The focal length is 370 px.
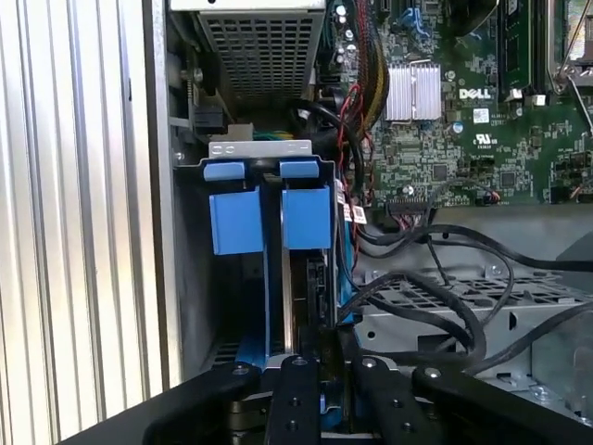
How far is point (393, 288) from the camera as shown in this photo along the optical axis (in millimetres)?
260

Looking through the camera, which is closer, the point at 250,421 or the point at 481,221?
the point at 250,421

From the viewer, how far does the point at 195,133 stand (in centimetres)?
17.2

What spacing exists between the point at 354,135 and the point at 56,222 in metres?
0.253

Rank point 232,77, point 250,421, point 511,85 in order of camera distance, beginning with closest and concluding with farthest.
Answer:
point 250,421 → point 232,77 → point 511,85

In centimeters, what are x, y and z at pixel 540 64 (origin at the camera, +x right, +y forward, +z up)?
(19.5, 28.9, 13.0)

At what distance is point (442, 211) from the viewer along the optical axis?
1.009 ft

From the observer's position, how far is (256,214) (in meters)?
0.159

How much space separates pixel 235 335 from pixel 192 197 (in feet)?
0.391

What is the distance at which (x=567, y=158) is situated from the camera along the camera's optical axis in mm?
304

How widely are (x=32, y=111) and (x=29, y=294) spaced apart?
15.1 cm

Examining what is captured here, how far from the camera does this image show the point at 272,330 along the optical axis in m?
0.195

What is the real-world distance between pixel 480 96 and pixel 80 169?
1.098ft

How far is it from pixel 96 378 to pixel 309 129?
27.3 centimetres

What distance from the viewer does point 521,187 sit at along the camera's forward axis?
304 mm

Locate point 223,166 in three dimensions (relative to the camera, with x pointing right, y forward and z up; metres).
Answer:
(-0.030, 0.154, 0.026)

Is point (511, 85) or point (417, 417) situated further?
point (511, 85)

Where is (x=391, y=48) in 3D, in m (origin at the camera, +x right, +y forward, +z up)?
(0.076, 0.290, 0.142)

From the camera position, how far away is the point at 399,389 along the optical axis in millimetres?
93

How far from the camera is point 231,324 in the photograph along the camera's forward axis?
26.8 cm

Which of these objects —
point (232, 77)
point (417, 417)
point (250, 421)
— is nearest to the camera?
point (417, 417)

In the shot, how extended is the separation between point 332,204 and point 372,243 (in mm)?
144

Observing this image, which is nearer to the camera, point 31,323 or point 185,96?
point 185,96
